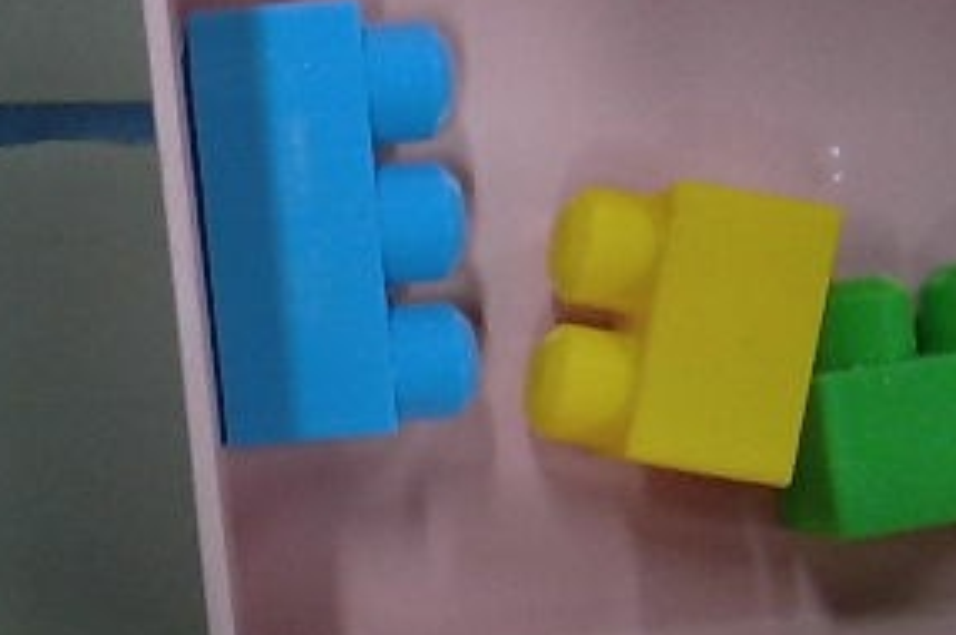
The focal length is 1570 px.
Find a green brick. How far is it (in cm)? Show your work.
Location: (934, 436)
Edge pixels: (918, 314), (951, 522)
Size in pixels = √((951 - 918)² + (522 - 314)²) = 211 px
Actual size ≈ 5.2 cm
Depth = focal length × actual size / size in pixels = 1570 × 5.2 / 211 = 38.7 cm
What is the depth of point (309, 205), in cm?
34.8
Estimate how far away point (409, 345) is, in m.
0.357
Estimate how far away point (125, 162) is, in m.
0.366
